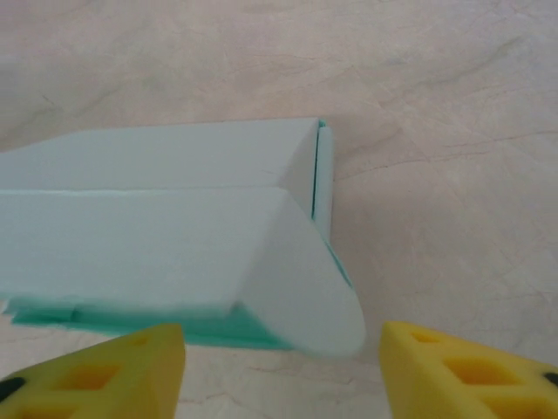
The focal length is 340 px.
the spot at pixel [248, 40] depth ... 25.9 cm
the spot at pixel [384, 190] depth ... 18.9 cm
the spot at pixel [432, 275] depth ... 16.7 cm
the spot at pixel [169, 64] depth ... 26.7 cm
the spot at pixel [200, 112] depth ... 24.0 cm
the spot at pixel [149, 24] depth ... 29.3 cm
